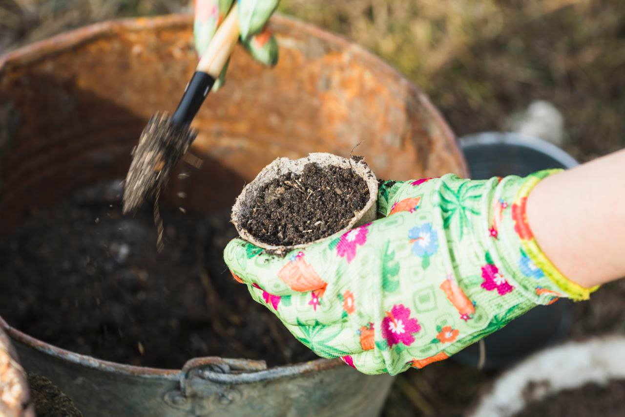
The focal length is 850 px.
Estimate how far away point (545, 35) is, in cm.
122.3
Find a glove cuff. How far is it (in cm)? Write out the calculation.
Location: (526, 245)
Edge pixels: (499, 181), (551, 302)
Size in pixels = √((551 - 499)² + (302 - 181)²) = 132 px
Actual size ≈ 7.9 cm
Depth = focal length · actual size / size in pixels = 850 · 7.9 / 132 = 50.9 cm
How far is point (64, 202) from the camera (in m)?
0.931
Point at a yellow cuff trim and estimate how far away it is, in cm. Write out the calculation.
Location: (538, 253)
Edge pixels: (523, 184), (575, 300)
Size in pixels = √((575 - 523)² + (300 - 184)²) = 127 px
Actual size ≈ 7.6 cm
Depth = focal length · actual size / size in pixels = 850 · 7.6 / 127 = 50.9 cm
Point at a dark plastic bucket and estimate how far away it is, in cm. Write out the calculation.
Location: (539, 318)
Edge pixels: (511, 134), (519, 359)
Size in pixels = √((519 - 511)² + (359 - 134)²) = 225 px
Actual size ≈ 24.6 cm
Depth = focal length · actual size / size in pixels = 850 · 24.6 / 225 = 92.9 cm
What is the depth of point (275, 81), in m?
0.851
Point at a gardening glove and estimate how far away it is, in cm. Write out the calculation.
Location: (412, 274)
Edge pixels: (254, 298), (539, 249)
Size in pixels = √((539 - 254)² + (298 - 249)²) = 289 px
Actual size ≈ 18.0 cm
Depth = focal length · actual size / size in pixels = 850 · 18.0 / 289 = 52.9 cm
